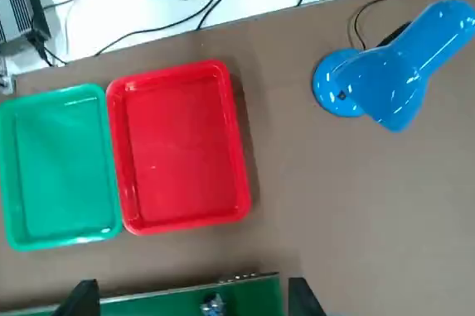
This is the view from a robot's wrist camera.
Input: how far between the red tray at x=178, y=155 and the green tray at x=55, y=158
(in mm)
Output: 279
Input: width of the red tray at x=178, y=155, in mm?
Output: 262
